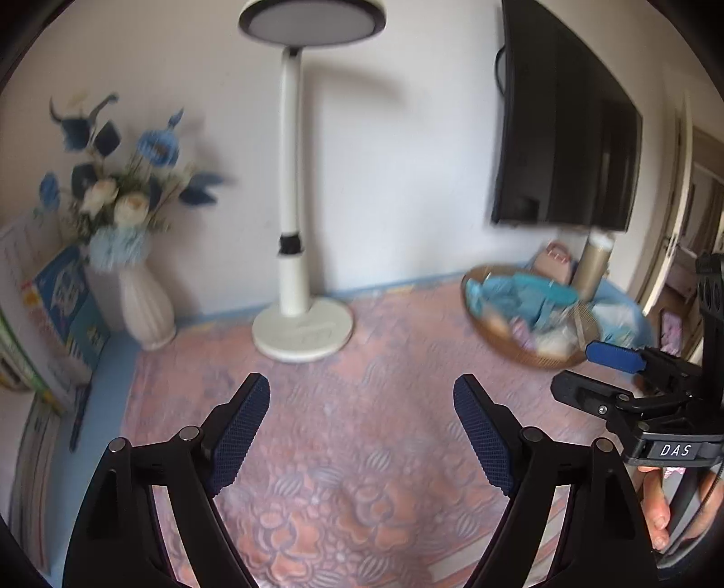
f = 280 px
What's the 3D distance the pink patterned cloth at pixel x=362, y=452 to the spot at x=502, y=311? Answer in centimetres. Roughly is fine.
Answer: approx 27cm
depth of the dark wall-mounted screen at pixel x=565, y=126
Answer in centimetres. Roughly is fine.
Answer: Close to 38cm.
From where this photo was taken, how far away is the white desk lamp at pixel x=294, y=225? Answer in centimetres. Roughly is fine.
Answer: About 39cm from the camera.
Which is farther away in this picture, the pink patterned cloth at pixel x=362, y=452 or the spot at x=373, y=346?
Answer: The spot at x=373, y=346, by depth.
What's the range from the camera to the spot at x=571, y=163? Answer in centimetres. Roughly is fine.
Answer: It's roughly 44cm from the lens.
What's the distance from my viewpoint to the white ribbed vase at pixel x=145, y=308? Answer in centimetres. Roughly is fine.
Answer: Somewhere near 34cm.
